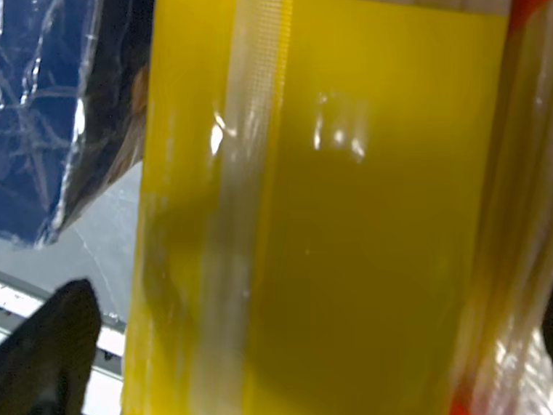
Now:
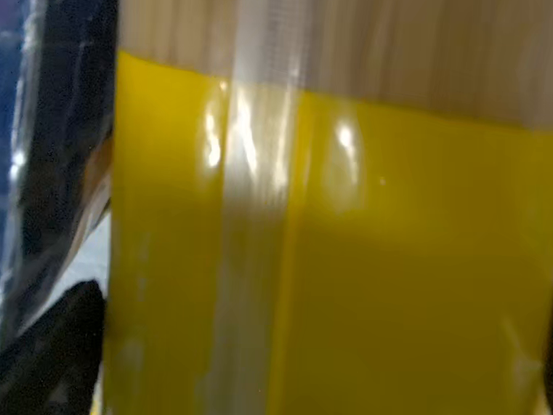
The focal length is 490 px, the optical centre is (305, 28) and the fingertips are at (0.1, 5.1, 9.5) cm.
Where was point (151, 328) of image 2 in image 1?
[174, 180]
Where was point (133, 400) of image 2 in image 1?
[159, 241]
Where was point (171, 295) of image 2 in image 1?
[189, 152]
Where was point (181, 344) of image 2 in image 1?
[196, 191]
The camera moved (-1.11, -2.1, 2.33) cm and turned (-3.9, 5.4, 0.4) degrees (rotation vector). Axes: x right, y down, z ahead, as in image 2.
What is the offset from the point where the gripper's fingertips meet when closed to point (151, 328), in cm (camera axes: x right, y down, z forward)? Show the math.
In image 1: (174, 180)
Lens distortion: small
With the camera's turn undone = (174, 180) rotated by (3.9, -5.4, -0.4) degrees = (127, 149)
Disparity in y = 149 - 328 = -179 px
Pixels from centre = 149 - 28 = 121 px
Depth = (focal length * move down - pixels from centre * move ahead) / disparity = (490 * (-2.1) - 121 * 2.33) / (-179) = (-1029 - 281.93) / (-179) = -1310.93 / (-179) = 7.3 cm
Right of the camera ~ -2.3 cm
Down from the camera ~ 4.2 cm
From the fingertips = (right, down, depth) - fingertips = (-2.3, 4.2, 7.3) - (0.1, 5.1, 9.5) = (-2.4, -0.9, -2.2) cm
Would the fingertips close on that exact spot? maybe
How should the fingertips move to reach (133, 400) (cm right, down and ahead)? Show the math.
In image 1: (159, 241)
Lens distortion: small
With the camera's turn undone = (159, 241) rotated by (3.9, -5.4, -0.4) degrees = (113, 210)
Disparity in y = 210 - 400 = -190 px
Pixels from centre = 210 - 28 = 182 px
Depth = (focal length * move down - pixels from centre * move ahead) / disparity = (490 * (-2.1) - 182 * 2.33) / (-190) = (-1029 - 424.06) / (-190) = -1453.06 / (-190) = 7.6 cm
Right of the camera ~ -2.7 cm
Down from the camera ~ 5.4 cm
From the fingertips = (right, down, depth) - fingertips = (-2.7, 5.4, 7.6) - (0.1, 5.1, 9.5) = (-2.8, 0.3, -1.9) cm
Would the fingertips close on that exact spot? maybe
